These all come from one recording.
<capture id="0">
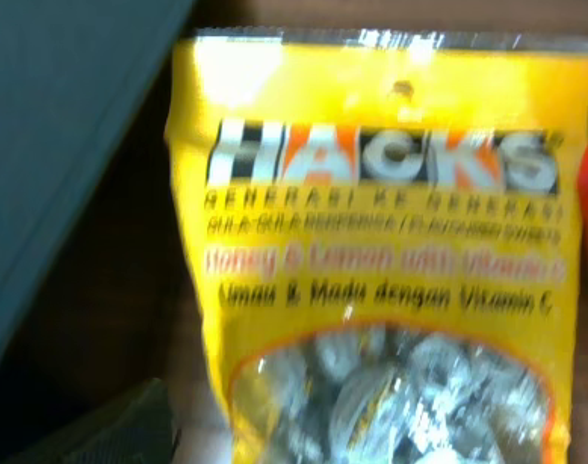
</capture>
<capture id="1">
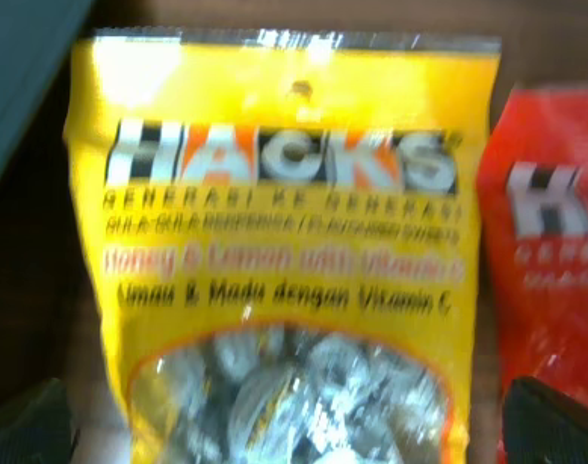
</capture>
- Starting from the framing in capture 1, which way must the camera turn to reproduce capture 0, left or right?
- Left.
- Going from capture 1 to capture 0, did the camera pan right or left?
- Left.
